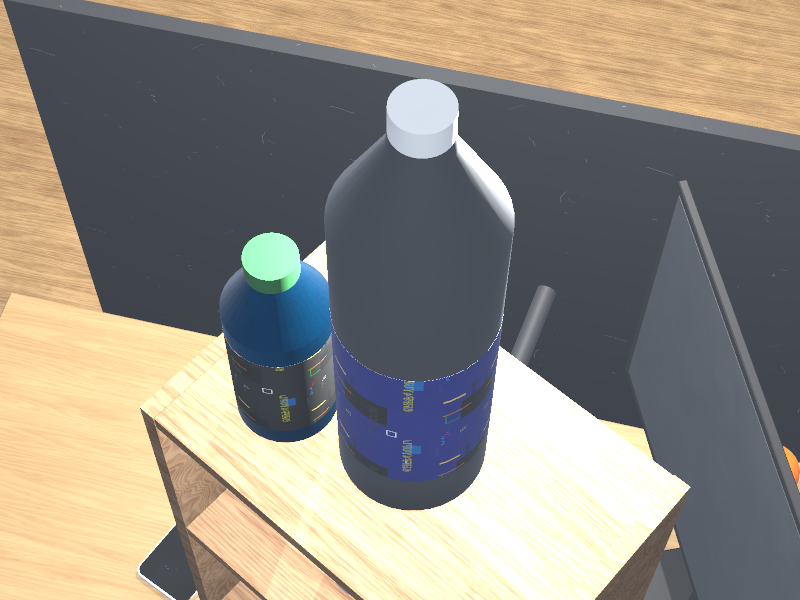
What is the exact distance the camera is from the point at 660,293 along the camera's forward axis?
132.4 cm

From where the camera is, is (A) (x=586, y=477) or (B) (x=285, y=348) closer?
(B) (x=285, y=348)

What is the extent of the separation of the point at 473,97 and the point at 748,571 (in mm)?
573

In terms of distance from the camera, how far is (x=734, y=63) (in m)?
2.888

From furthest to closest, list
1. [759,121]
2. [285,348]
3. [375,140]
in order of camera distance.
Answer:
[759,121]
[375,140]
[285,348]

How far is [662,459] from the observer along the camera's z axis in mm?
1403

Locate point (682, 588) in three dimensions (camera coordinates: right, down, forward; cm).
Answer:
(29.6, 30.2, 150.8)

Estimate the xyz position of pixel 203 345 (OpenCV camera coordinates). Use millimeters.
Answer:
(-228, 53, 1673)

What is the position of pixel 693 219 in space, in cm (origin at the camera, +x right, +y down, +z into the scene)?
(24.5, -6.7, 120.1)

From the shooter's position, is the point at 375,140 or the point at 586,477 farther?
the point at 375,140

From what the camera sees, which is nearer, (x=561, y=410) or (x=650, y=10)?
(x=561, y=410)

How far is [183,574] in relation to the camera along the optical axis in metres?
1.514

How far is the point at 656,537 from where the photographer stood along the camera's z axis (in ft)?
2.822

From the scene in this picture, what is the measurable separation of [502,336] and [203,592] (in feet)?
2.736

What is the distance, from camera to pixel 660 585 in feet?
4.951

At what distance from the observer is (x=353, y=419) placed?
2.533 ft

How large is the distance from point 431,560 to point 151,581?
758 millimetres

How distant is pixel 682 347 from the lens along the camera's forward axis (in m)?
1.281

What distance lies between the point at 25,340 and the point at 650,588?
0.762 m

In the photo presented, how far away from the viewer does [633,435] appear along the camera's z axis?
1614mm

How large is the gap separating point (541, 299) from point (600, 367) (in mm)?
295

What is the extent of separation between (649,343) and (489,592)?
2.031 ft

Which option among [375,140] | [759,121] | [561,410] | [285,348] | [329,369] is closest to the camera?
[285,348]
